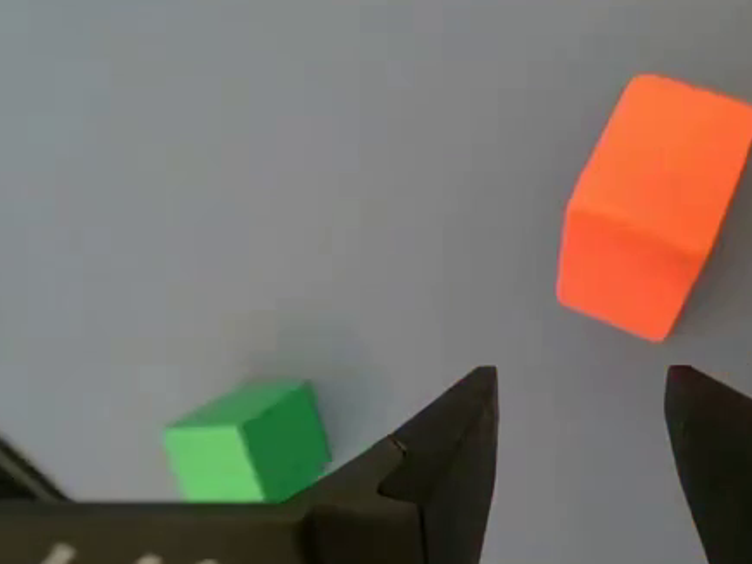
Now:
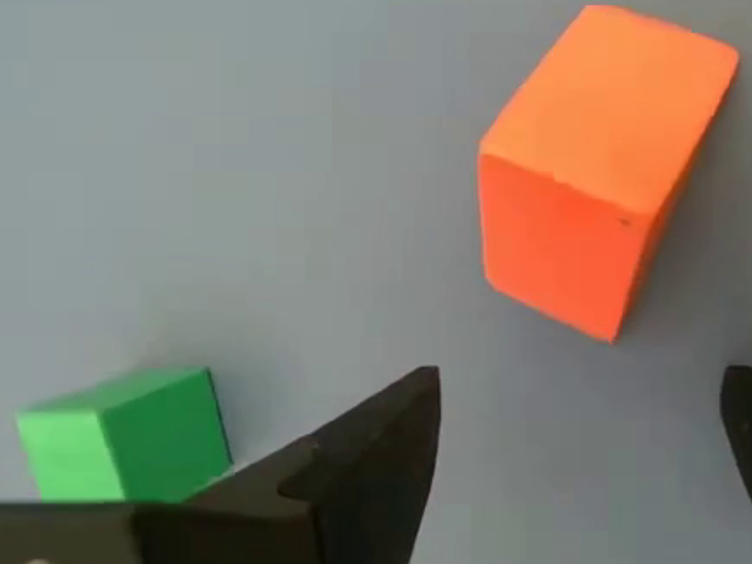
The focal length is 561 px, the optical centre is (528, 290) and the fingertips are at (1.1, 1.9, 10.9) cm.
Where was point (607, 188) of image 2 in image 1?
[665, 232]
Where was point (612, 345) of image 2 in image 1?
[659, 346]
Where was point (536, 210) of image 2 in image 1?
[610, 249]
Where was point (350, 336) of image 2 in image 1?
[432, 347]
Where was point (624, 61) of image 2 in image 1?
[672, 126]
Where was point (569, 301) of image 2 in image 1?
[629, 314]
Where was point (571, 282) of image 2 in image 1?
[633, 300]
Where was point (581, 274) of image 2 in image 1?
[643, 294]
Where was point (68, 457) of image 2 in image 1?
[211, 465]
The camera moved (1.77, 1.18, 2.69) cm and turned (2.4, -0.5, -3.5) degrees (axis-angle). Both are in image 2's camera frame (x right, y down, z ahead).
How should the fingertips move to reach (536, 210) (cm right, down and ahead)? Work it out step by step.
Match in image 1: (610, 249)
Lens distortion: small
With the camera's turn undone = (610, 249) rotated by (-2.4, 0.5, 3.5) degrees = (616, 278)
Parallax in x = 616 - 536 = 80 px
Pixels from centre = 616 - 528 = 88 px
Depth = (focal length * move right - pixels from centre * move ahead) / parallax = (561 * 1.77 - 88 * 2.69) / 80 = (992.97 - 236.72) / 80 = 756.25 / 80 = 9.5 cm
Right of the camera = (x - centre x) * depth / focal length = (536 - 528) * 9.5 / 561 = 0.1 cm
Down from the camera = (y - centre y) * depth / focal length = (210 - 290) * 9.5 / 561 = -1.4 cm
From the fingertips = (right, down, depth) - fingertips = (0.1, -1.4, 9.5) - (1.1, 1.9, 10.9) = (-1.0, -3.3, -1.4) cm
Between the fingers? no
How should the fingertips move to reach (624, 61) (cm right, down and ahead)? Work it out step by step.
Match in image 1: (672, 126)
Lens distortion: small
With the camera's turn undone = (672, 126) rotated by (-2.4, 0.5, 3.5) degrees = (685, 160)
Parallax in y = 160 - 61 = 99 px
Pixels from centre = 160 - 290 = -130 px
Depth = (focal length * move down - pixels from centre * move ahead) / parallax = (561 * 1.18 - (-130) * 2.69) / 99 = (661.98 - (-349.7)) / 99 = 1011.68 / 99 = 10.2 cm
Right of the camera = (x - centre x) * depth / focal length = (624 - 528) * 10.2 / 561 = 1.7 cm
Down from the camera = (y - centre y) * depth / focal length = (61 - 290) * 10.2 / 561 = -4.2 cm
From the fingertips = (right, down, depth) - fingertips = (1.7, -4.2, 10.2) - (1.1, 1.9, 10.9) = (0.6, -6.1, -0.7) cm
Between the fingers? no
